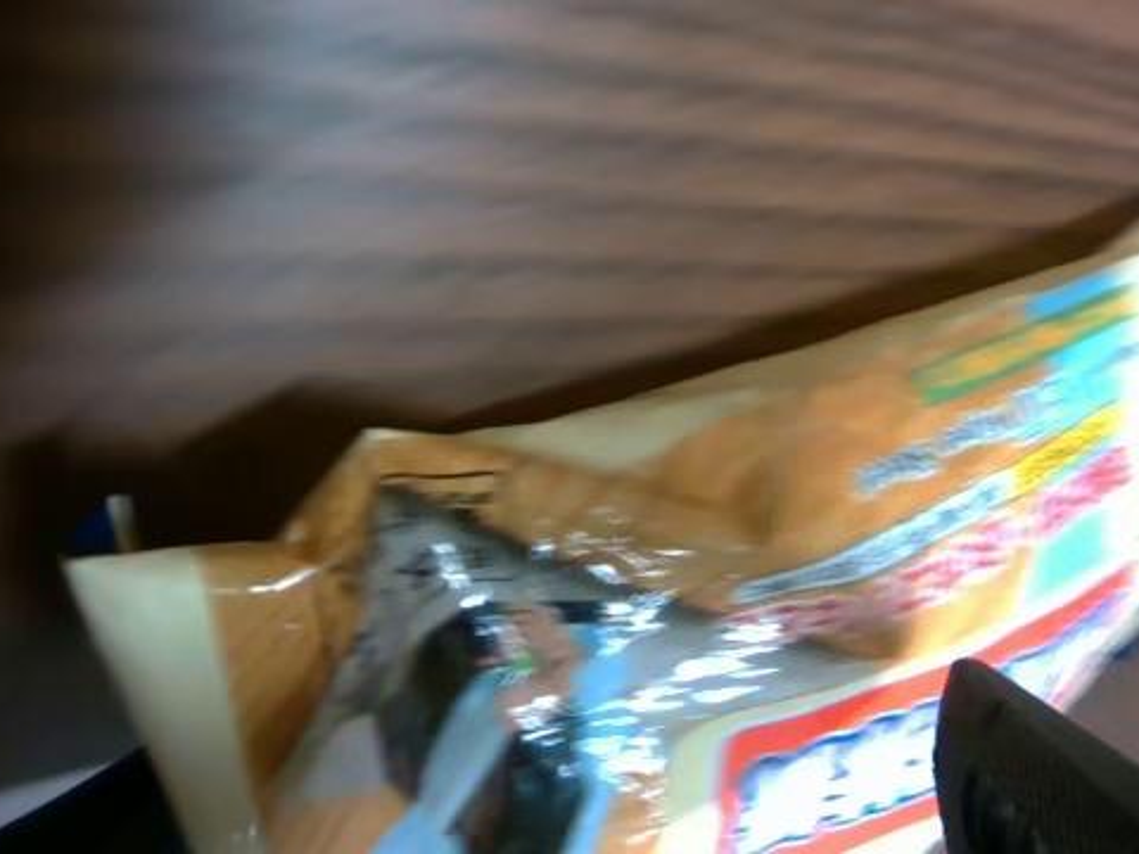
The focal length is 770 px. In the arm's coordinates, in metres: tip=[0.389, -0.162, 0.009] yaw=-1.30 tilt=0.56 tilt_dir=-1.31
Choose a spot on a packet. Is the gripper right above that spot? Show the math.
Packet: at (589, 636)
Where the gripper would land: (601, 701)
Error right in the picture ≈ -0.003 m
Error up in the picture ≈ 0.013 m
Picture right, in the arm's axes = (cos(yaw), sin(yaw)) = (cos(-1.30), sin(-1.30)) = (0.267, -0.964)
Picture up, in the arm's axes = (-sin(yaw), cos(yaw)) = (0.964, 0.267)
Move = error right × picture right + error up × picture up = -0.003 × (0.267, -0.964) + 0.013 × (0.964, 0.267) = (0.012, 0.006) m
New position = tip + move = (0.389, -0.162) + (0.012, 0.006) = (0.401, -0.156) m
Length of the move = √(0.012² + 0.006²) = 0.013 m
Lined up (within 0.02 m)? 0.013 < 0.02, so yes
